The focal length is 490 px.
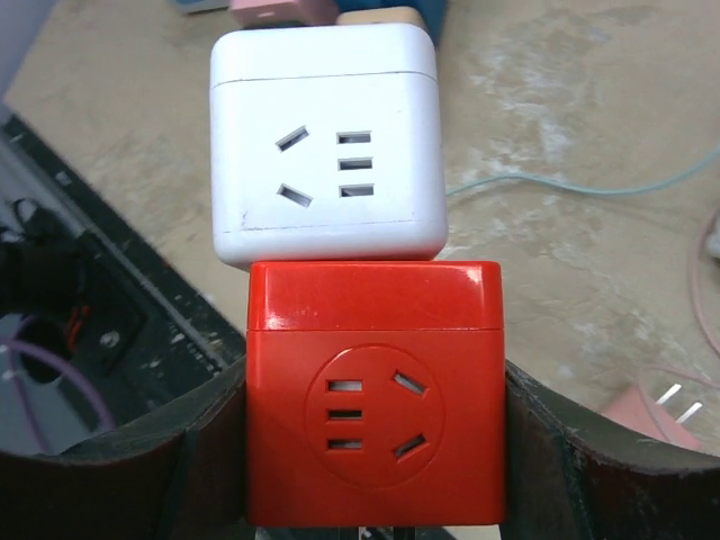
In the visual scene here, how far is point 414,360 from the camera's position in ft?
0.348

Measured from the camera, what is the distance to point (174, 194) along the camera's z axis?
0.444 meters

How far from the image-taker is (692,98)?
0.900ft

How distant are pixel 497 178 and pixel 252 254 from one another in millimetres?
236

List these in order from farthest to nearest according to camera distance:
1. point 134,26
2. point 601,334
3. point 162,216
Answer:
1. point 134,26
2. point 162,216
3. point 601,334

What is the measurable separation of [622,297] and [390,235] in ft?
0.720

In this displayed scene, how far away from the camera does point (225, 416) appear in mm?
94

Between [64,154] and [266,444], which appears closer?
[266,444]

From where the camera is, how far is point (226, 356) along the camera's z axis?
400 mm

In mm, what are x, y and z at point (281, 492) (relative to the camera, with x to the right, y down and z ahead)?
(-17, 48, 105)

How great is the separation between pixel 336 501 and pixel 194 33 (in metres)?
0.476

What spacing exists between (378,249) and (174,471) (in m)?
0.062

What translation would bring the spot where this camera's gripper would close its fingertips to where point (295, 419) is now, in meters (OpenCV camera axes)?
(-0.020, 0.004, -0.041)

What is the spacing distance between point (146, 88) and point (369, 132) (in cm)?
44.5

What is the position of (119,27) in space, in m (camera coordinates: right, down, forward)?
(-0.247, -0.250, 0.515)

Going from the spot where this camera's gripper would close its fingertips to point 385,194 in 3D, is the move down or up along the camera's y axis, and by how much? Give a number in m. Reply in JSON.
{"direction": "up", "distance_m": 0.046}

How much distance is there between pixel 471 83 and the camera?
336mm

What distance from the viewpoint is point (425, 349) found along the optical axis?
106mm

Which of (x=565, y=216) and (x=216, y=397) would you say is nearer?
(x=216, y=397)

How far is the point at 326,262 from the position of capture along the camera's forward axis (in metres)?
0.110

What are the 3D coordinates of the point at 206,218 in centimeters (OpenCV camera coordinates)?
(-13.0, -4.3, 42.2)

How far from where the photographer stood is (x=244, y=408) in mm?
107

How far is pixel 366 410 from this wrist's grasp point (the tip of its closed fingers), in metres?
0.043

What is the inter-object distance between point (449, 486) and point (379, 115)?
8.5cm

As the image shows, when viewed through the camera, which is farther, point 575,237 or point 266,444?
point 575,237

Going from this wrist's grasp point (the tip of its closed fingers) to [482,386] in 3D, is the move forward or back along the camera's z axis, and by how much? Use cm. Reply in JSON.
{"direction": "back", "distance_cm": 4.3}

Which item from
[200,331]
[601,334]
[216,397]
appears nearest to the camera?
[216,397]
